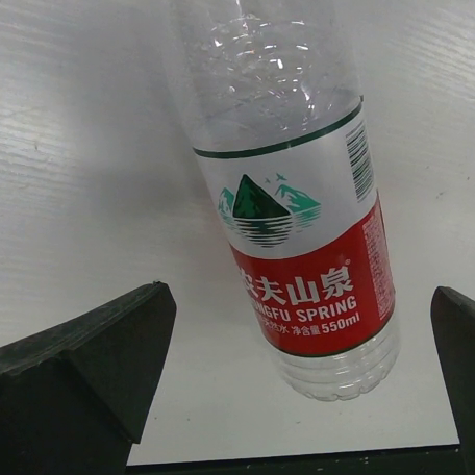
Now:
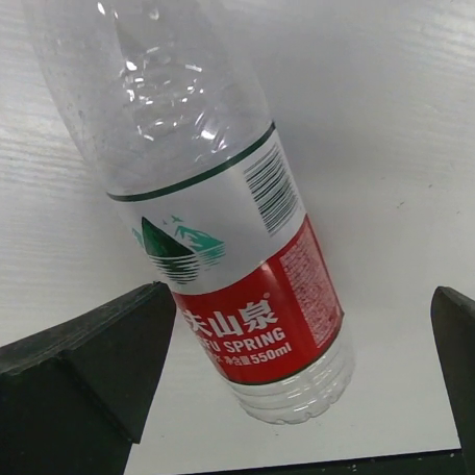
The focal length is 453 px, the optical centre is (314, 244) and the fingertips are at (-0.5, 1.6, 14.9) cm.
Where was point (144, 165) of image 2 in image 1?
[251, 121]
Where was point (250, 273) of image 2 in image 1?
[339, 237]
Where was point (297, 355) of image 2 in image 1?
[362, 326]
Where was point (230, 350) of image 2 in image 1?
[302, 319]
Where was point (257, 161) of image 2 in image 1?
[354, 129]
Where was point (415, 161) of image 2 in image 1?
[456, 154]
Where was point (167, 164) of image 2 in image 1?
[271, 124]
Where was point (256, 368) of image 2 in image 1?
[323, 338]
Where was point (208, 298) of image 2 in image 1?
[292, 262]
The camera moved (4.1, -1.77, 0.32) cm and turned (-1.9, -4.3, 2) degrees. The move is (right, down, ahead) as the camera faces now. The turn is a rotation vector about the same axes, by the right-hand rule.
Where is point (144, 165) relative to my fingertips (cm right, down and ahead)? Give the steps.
Match in image 1: (251, 121)
Lens distortion: small
Without the rotation = (251, 121) rotated by (1.9, 4.3, -2) degrees = (280, 107)
Disparity in x = 280 - 144 = 136 px
Pixels from centre = 280 - 314 = -34 px
Depth = (focal length · move right - pixels from centre · move ahead) / disparity = (453 · 4.1 - (-34) · 0.32) / 136 = (1857.3 - (-10.88)) / 136 = 1868.18 / 136 = 13.7 cm
Right of the camera = (x - centre x) · depth / focal length = (144 - 314) · 13.7 / 453 = -5.1 cm
Down from the camera = (y - centre y) · depth / focal length = (165 - 244) · 13.7 / 453 = -2.4 cm
From the fingertips = (right, down, depth) - fingertips = (-5.1, -2.4, 13.7) - (-0.5, 1.6, 14.9) = (-4.6, -4.0, -1.2) cm
Would the fingertips close on that exact spot? no
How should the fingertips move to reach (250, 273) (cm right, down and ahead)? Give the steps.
Match in image 1: (339, 237)
Lens distortion: small
Without the rotation = (339, 237) rotated by (1.9, 4.3, -2) degrees = (373, 220)
Disparity in x = 373 - 250 = 123 px
Pixels from centre = 373 - 314 = 59 px
Depth = (focal length · move right - pixels from centre · move ahead) / disparity = (453 · 4.1 - 59 · 0.32) / 123 = (1857.3 - 18.88) / 123 = 1838.42 / 123 = 14.9 cm
Right of the camera = (x - centre x) · depth / focal length = (250 - 314) · 14.9 / 453 = -2.1 cm
Down from the camera = (y - centre y) · depth / focal length = (273 - 244) · 14.9 / 453 = 1.0 cm
From the fingertips = (right, down, depth) - fingertips = (-2.1, 1.0, 14.9) - (-0.5, 1.6, 14.9) = (-1.6, -0.6, 0.0) cm
Would the fingertips close on that exact spot? maybe
